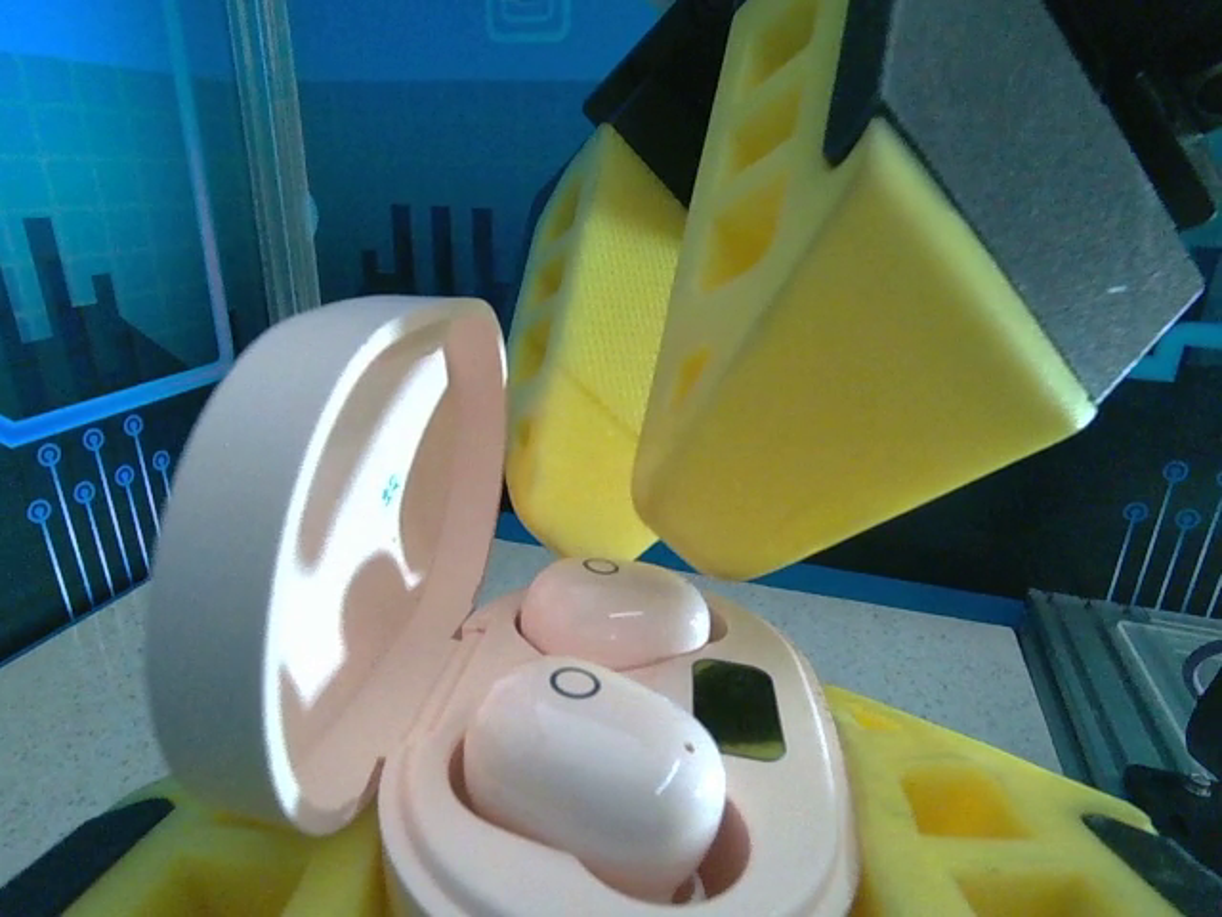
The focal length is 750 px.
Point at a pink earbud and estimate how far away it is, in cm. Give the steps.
Pixel: (621, 616)
Opposite edges: (522, 609), (709, 621)
Size in pixels = √((709 - 522)² + (621 - 609)²) = 187 px
Actual size ≈ 2.0 cm
Distance = focal length × actual size / size in pixels = 750 × 2.0 / 187 = 8.0 cm
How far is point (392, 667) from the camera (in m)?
0.07
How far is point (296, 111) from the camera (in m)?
0.69
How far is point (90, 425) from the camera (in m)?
0.59
